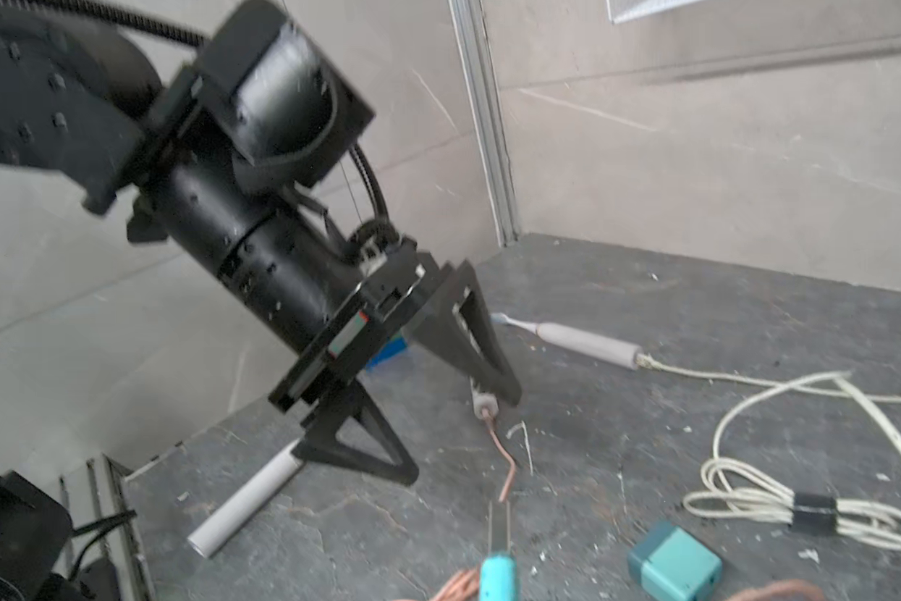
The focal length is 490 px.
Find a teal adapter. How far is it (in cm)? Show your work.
Pixel: (675, 568)
Endpoints: (651, 596), (696, 539)
Span in the image = sqrt((696 - 651)^2 + (596 - 539)^2) = 73 px
Physical span: about 4.5 cm
Distance from the camera = focal length * physical span / span in the image = 490 * 4.5 / 73 = 30.2 cm
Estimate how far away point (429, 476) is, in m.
0.457
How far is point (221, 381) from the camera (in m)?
0.690
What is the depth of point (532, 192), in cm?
88.3
